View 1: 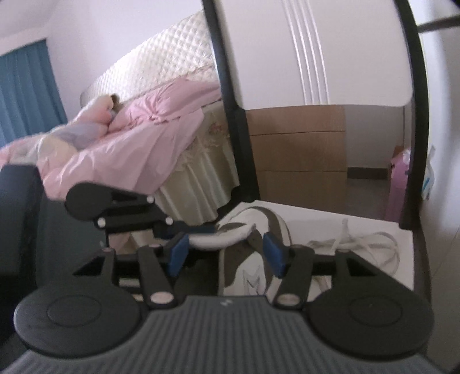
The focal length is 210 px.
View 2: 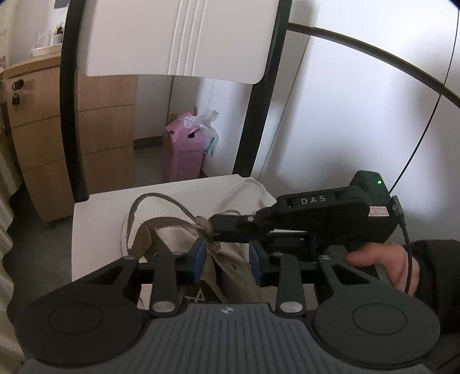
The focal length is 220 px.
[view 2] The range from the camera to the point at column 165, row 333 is 1.8in.
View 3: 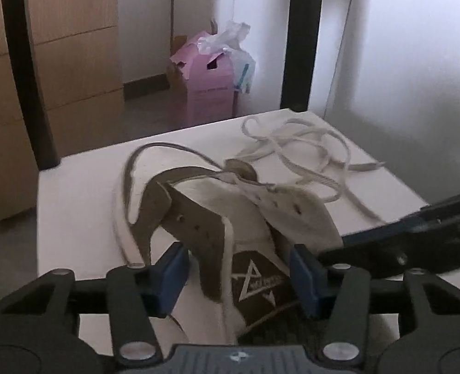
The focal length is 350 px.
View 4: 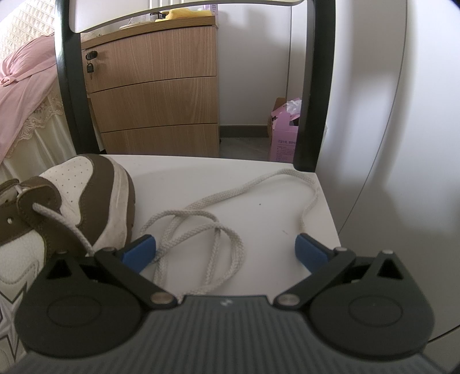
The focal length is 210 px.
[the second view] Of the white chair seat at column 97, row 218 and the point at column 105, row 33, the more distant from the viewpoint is the white chair seat at column 97, row 218.
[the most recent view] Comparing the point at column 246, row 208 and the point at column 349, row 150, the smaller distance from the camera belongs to the point at column 246, row 208.
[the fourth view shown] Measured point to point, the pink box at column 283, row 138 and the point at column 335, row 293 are 26.2in apart.
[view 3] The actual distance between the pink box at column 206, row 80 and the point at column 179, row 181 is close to 27.8in.
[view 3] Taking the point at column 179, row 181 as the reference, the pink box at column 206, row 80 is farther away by 25.8in.
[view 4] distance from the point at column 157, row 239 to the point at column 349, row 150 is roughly 19.3in
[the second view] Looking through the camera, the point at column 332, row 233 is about 7.1in away.
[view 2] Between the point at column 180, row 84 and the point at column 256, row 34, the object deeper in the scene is the point at column 180, row 84.
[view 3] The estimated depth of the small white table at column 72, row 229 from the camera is 10.8in.
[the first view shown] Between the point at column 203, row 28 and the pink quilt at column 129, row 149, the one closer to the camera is the pink quilt at column 129, row 149.
